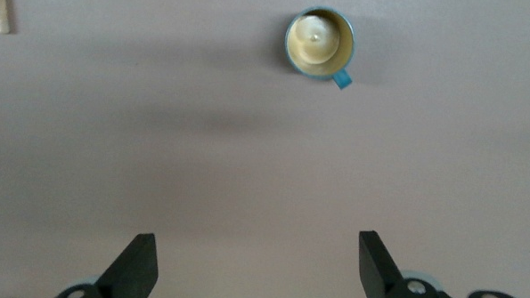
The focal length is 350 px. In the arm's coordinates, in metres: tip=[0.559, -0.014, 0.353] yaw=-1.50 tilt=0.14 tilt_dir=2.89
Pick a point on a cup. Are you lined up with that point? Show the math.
Cup: at (320, 41)
Going straight down, the gripper lands at: (283, 91)
Offset right in the picture ≈ 0.052 m
Offset up in the picture ≈ 0.072 m
Picture right, in the arm's axes = (cos(yaw), sin(yaw)) = (cos(-1.50), sin(-1.50)) = (0.071, -0.997)
Picture up, in the arm's axes = (-sin(yaw), cos(yaw)) = (0.997, 0.071)
Move = offset right · picture right + offset up · picture up = 0.052 · (0.071, -0.997) + 0.072 · (0.997, 0.071) = (0.075, -0.047) m
New position = tip + move = (0.559, -0.014) + (0.075, -0.047) = (0.634, -0.061) m
Length of the move = √(0.075² + (-0.047)²) = 0.089 m
Lined up (within 0.02 m)? 0.089 ≥ 0.02, so no
